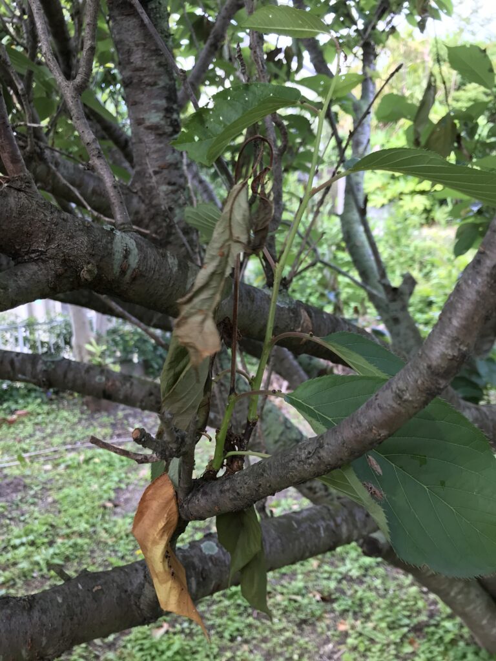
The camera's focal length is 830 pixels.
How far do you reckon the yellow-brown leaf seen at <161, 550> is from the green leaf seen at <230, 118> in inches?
My estimate is 12.2 inches.
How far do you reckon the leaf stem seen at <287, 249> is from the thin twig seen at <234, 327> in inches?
My estimate is 2.4 inches.
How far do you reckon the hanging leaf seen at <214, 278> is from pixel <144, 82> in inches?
My estimate is 19.3 inches.
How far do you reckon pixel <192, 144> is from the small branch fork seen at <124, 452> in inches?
My estimate is 10.1 inches.
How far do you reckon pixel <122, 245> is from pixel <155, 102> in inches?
My estimate is 12.0 inches.
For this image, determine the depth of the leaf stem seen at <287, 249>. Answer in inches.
Maybe 19.3 inches.
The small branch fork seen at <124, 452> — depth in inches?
Approximately 16.2 inches.
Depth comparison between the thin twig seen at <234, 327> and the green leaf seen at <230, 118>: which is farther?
The green leaf is further.
